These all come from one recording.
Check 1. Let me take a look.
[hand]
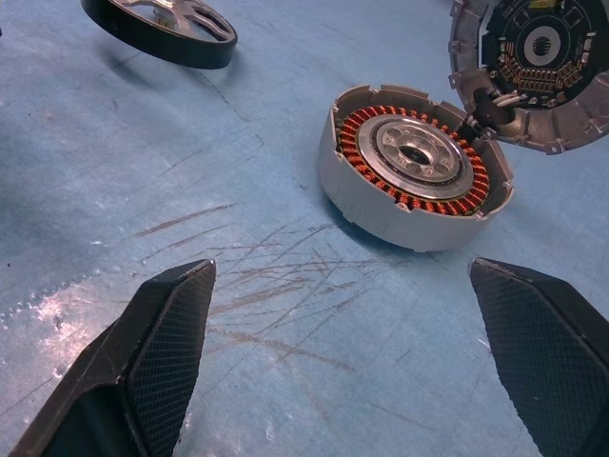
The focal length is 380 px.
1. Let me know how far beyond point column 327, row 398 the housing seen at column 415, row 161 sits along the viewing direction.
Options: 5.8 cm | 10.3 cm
5.8 cm
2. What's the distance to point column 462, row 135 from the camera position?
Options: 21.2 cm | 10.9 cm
21.2 cm
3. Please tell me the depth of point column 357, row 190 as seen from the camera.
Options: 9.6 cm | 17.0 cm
17.0 cm
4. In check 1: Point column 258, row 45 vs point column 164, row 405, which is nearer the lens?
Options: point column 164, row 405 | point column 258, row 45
point column 164, row 405
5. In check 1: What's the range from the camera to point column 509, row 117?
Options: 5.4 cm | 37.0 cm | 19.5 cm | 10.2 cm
19.5 cm
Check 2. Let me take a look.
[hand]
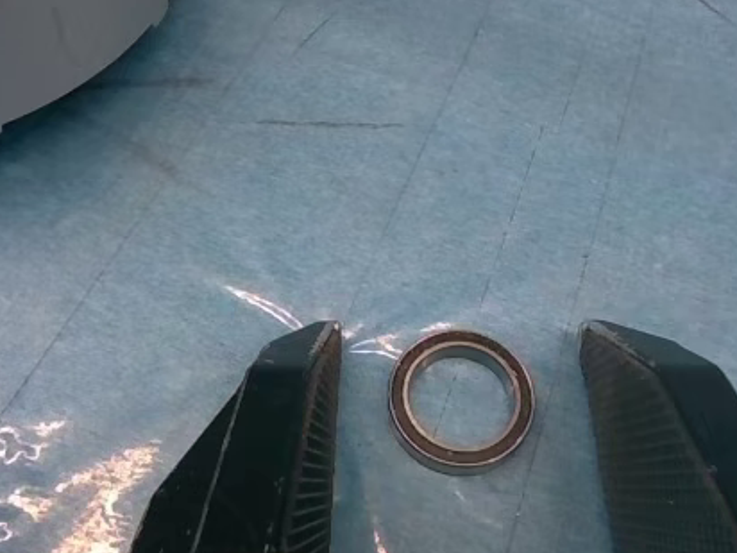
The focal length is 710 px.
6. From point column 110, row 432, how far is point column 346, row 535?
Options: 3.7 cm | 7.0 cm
3.7 cm
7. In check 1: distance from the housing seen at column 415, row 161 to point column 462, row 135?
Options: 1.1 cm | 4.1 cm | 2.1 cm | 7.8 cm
4.1 cm
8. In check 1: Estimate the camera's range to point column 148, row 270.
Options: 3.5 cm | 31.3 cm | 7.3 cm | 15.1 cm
15.1 cm
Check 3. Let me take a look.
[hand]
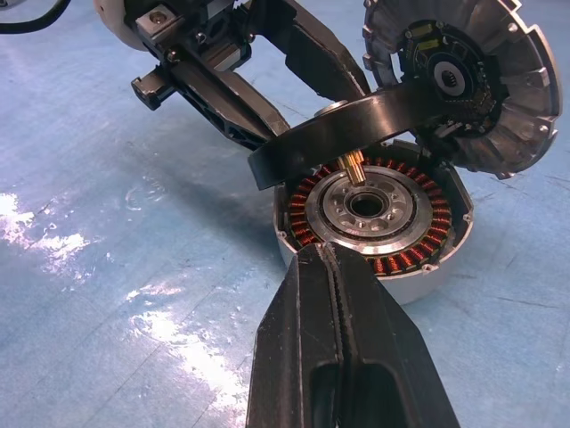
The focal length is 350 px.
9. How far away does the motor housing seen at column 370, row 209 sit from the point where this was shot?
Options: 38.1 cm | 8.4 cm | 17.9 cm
17.9 cm
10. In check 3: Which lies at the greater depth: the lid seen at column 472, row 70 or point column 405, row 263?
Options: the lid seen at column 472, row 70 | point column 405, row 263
point column 405, row 263
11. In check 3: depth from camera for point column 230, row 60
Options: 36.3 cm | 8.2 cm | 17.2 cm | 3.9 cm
17.2 cm
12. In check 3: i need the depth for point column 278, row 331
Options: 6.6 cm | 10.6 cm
6.6 cm
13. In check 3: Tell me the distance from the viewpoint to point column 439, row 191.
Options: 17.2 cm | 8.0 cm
17.2 cm
